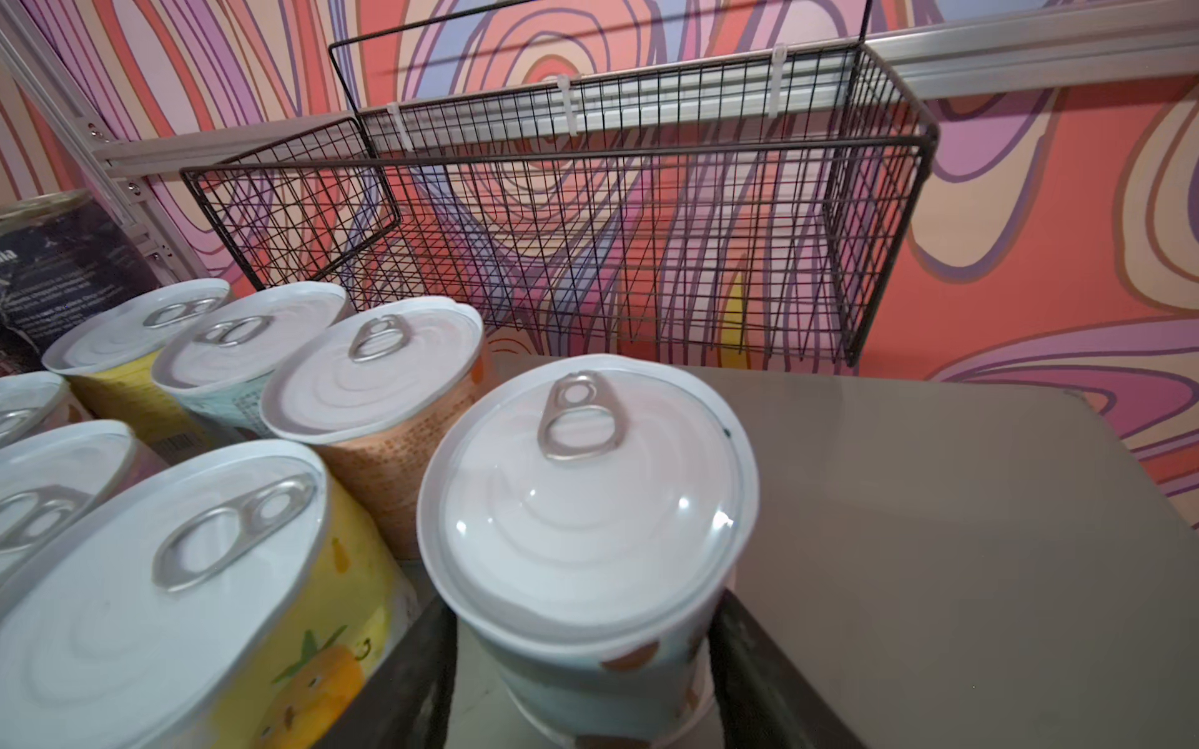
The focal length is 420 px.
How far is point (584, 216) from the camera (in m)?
0.39
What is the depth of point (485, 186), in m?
0.40
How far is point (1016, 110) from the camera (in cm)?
25.4
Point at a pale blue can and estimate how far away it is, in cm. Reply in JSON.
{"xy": [584, 506], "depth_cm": 7.8}
